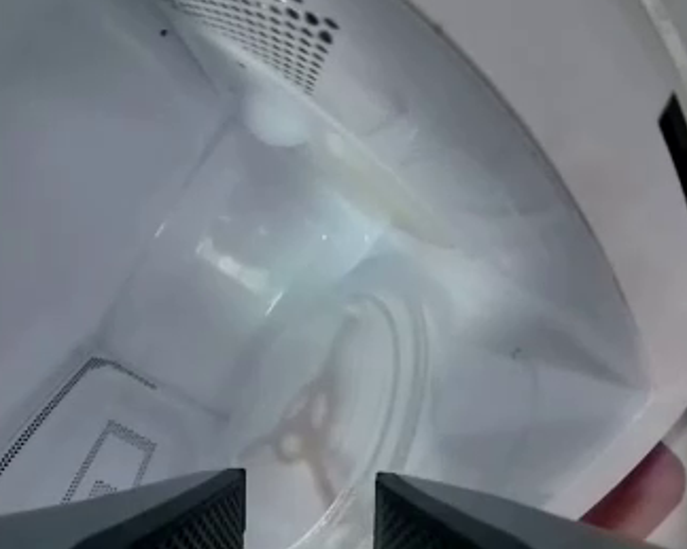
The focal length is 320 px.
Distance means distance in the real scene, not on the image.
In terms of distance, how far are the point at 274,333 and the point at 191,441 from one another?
153mm

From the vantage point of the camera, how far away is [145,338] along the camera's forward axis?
1.026 ft

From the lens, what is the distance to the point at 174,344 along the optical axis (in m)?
0.33

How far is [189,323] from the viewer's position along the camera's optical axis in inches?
13.10

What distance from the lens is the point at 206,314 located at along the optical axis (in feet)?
1.11

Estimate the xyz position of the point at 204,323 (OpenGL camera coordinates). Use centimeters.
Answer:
(-15.7, -5.2, -33.8)

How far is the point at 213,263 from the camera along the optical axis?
13.37 inches

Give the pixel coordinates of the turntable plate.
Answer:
(340, 355)

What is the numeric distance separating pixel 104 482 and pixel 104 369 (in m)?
0.13

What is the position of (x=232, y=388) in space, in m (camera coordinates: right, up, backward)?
(-0.131, -0.133, -0.345)

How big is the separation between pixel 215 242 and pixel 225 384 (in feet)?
0.55

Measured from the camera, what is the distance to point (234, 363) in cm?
34.8

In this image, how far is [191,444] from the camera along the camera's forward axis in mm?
291

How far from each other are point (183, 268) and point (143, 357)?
0.369 ft

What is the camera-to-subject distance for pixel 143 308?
1.024 ft
